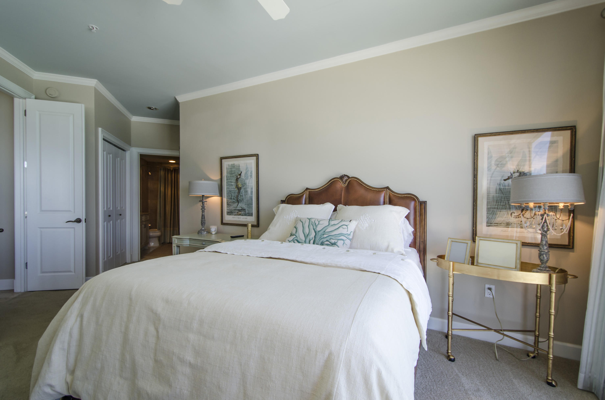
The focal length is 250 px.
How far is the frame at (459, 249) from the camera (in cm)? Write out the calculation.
Edges: (446, 249), (470, 252)
True size ≈ 18.9 cm
Size in the image = √((470 − 446)² + (252 − 249)²) = 24 px
Depth = focal length × true size / size in the image = 250 × 18.9 / 24 = 196.9 cm
